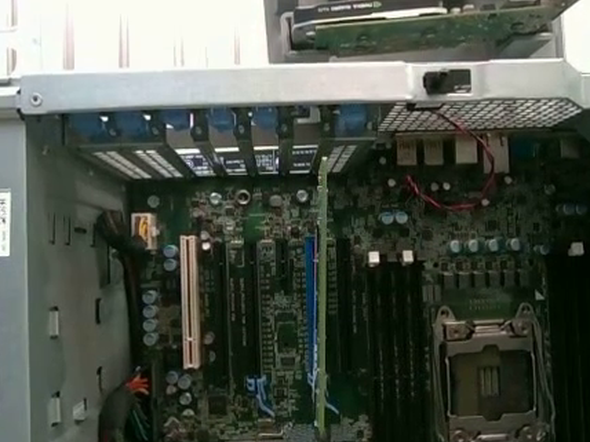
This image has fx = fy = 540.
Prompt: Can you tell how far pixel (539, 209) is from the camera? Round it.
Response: About 15 inches.

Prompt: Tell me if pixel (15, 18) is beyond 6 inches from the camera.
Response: Yes.

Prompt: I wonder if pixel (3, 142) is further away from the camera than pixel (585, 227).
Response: No.

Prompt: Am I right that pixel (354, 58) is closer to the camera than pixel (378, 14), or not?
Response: No.

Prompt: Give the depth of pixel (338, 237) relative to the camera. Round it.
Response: About 14 inches.

